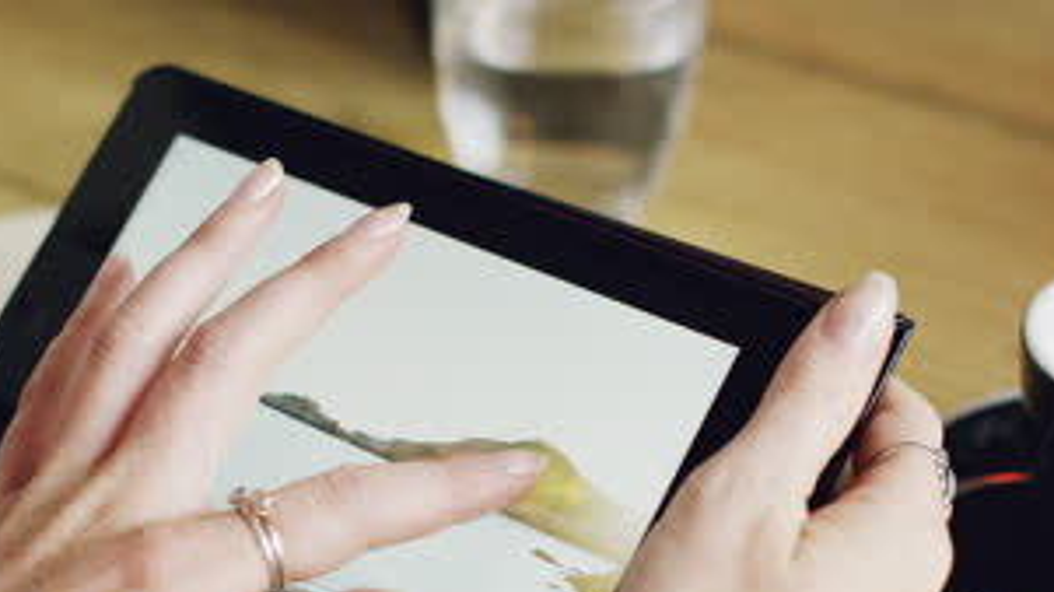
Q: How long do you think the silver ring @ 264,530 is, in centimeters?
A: 2.0 centimeters end to end.
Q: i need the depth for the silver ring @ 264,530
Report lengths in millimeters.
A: It's about 433 millimeters away.
